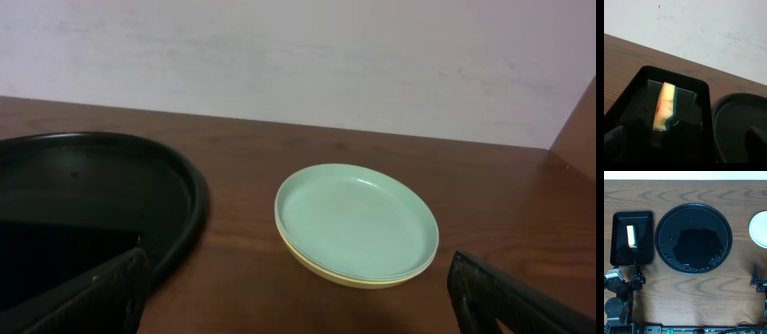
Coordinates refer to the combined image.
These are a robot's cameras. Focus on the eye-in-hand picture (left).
> Set the gripper width for the mint-green plate at 358,220: how wide is it?
About 7.2in.
